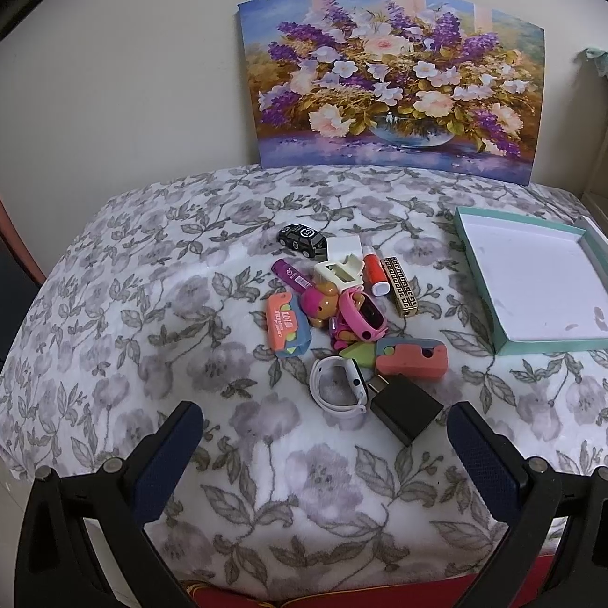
Suppose a sheet of paper hides the photo's right half. Would most of the black charger be hidden?
Yes

If a photographer sorted just the black charger and the purple tube seen at column 293, row 276 into near and far layers, would the purple tube seen at column 293, row 276 go in the background or the foreground?
The background

Should a centred tool travel towards or away from the right side of the frame to grab the coral block seen at column 412, row 358?
Towards

If a depth cutoff kept only the closer of the black charger and the flower painting, would the black charger be kept?
Yes

If you spun the picture half a turn, which of the coral block seen at column 412, row 358 or the black toy car would sit lower in the frame?
The black toy car

After a quarter turn clockwise, is the orange pack below or above the flower painting?
Above

